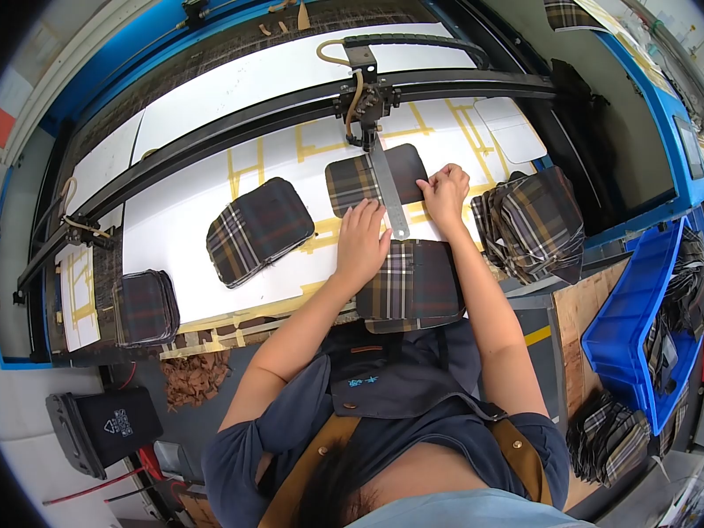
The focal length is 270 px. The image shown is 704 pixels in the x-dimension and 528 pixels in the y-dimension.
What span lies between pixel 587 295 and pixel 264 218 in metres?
0.750

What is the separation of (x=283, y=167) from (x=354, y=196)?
170 millimetres

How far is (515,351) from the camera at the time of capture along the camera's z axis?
0.343 metres

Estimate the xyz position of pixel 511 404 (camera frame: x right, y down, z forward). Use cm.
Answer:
(20.2, 18.4, 27.1)

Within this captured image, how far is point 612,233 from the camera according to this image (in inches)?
13.38

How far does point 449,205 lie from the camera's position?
0.445 m

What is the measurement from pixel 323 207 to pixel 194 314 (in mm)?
348

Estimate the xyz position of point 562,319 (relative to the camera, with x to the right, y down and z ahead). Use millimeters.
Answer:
(478, 131, 470)

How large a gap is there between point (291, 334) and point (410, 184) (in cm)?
35.7

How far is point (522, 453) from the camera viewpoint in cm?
18.7

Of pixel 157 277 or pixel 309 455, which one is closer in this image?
pixel 309 455

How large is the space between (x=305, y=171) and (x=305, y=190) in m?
0.043

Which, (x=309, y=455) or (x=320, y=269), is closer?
(x=309, y=455)

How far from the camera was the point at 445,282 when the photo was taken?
0.472m

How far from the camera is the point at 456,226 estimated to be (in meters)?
0.439

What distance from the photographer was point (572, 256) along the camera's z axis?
38.8 cm

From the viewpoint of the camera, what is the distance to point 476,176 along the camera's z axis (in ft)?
1.654

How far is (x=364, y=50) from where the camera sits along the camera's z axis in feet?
1.075

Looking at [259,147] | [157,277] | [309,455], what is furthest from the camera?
[259,147]

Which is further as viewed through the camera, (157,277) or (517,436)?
(157,277)

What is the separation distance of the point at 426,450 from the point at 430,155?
1.693 feet

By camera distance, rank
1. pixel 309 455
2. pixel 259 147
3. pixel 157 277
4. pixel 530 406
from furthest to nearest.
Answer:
pixel 259 147, pixel 157 277, pixel 530 406, pixel 309 455

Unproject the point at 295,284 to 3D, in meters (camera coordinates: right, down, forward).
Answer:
(-0.104, 0.037, 0.494)
